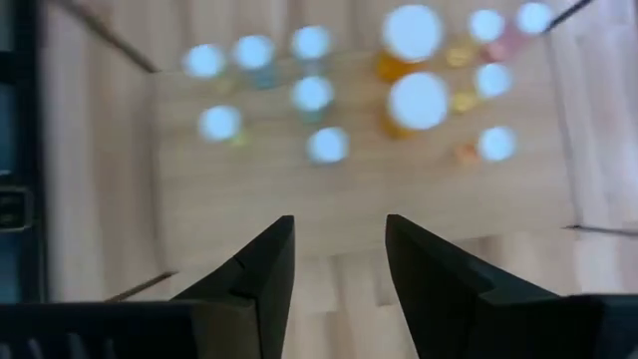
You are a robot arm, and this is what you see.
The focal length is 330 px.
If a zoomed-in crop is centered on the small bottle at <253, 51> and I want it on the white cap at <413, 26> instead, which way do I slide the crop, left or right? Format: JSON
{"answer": "right"}
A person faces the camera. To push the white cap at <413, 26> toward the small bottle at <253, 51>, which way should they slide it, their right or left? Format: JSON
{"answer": "right"}
